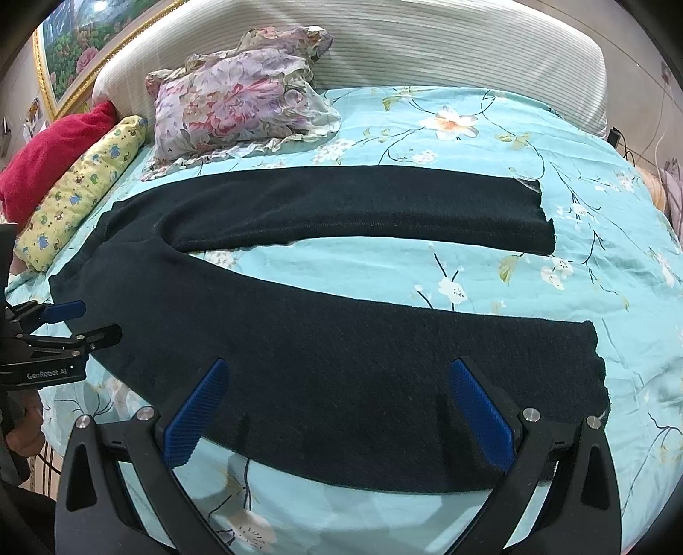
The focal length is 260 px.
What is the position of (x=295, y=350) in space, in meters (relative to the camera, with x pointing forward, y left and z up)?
(0.169, 0.028, -0.045)

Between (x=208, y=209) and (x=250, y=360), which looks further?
(x=208, y=209)

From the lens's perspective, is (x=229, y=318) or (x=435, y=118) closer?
(x=229, y=318)

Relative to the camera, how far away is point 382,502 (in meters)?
0.104

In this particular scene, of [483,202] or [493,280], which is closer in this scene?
[493,280]

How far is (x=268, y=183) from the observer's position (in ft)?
1.034

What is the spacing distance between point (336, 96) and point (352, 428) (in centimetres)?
51.8

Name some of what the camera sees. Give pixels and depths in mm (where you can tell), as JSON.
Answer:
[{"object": "floral bedsheet", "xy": [491, 128], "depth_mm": 323}, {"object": "pillow", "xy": [231, 107], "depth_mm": 365}, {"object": "pants", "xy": [325, 342], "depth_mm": 168}, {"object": "bed sheet", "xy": [470, 120], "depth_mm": 343}, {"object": "bolster", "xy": [81, 188]}]

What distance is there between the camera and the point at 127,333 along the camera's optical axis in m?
0.205

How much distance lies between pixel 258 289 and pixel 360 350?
0.102 m

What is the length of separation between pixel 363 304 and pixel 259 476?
0.443 ft

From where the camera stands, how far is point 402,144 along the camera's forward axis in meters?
0.333

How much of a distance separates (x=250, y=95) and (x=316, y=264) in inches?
14.25

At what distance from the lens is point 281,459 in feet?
0.416

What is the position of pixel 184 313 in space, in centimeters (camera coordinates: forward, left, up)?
(20.9, 14.0, -2.9)

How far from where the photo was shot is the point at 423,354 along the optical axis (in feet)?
0.487

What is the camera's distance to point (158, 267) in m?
0.251

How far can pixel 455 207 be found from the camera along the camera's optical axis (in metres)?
0.222
